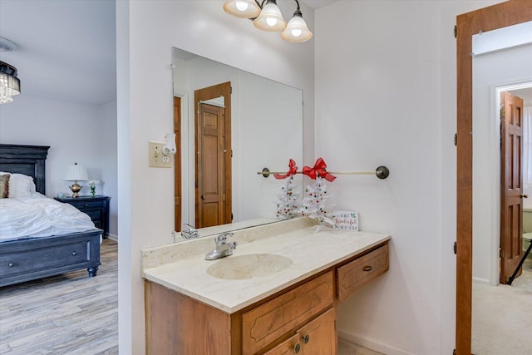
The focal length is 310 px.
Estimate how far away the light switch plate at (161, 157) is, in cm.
139.9
